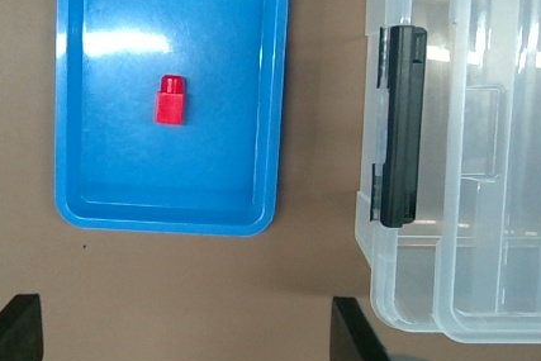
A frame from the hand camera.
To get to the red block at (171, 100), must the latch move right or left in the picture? Left
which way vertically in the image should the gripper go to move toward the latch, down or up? Up
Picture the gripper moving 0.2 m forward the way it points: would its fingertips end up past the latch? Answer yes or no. No
